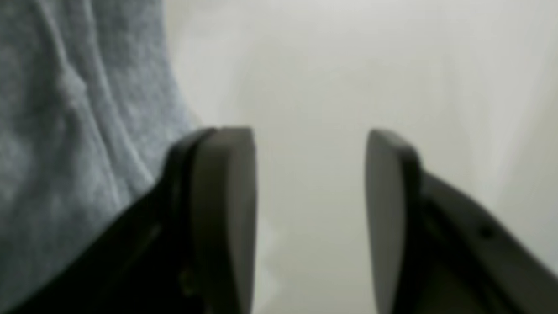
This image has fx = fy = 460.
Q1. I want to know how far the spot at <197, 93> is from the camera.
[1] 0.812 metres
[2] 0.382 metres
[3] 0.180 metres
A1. 3

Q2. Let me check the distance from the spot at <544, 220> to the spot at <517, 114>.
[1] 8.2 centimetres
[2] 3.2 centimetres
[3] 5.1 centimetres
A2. 1

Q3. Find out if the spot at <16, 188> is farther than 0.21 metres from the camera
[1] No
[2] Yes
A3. 1

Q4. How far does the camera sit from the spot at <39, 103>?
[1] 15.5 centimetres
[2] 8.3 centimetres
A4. 1

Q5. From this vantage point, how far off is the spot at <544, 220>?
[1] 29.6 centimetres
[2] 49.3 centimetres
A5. 1

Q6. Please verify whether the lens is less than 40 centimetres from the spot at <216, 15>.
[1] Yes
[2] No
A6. 1

